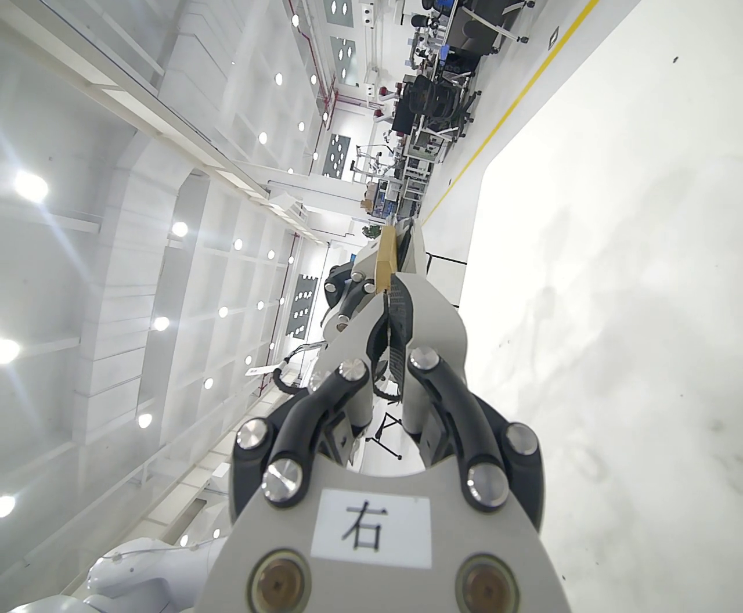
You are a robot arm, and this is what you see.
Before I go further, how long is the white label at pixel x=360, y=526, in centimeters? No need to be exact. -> 3 centimeters
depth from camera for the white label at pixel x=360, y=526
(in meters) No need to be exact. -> 0.06 meters
